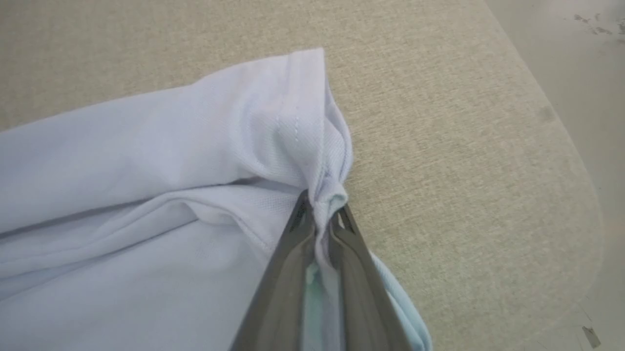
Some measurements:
**How far off is the spot at (269,54) from whoever took this picture?
A) 5.5 inches B) 8.2 inches**
A

**Estimate the distance between the camera and the spot at (449,77).
A) 30.2 inches B) 17.3 inches C) 9.9 inches D) 5.7 inches**
D

**Measure how far the spot at (537,282) and the spot at (449,77) are from each other.
A) 16.3 inches B) 8.8 inches C) 2.6 inches D) 4.8 inches**
D

**farther from camera: the spot at (275,24) or the spot at (507,283)?
A) the spot at (275,24) B) the spot at (507,283)**
A

**How far is the spot at (438,80) to the spot at (383,112)?
A) 1.1 inches B) 2.4 inches C) 1.6 inches**
C

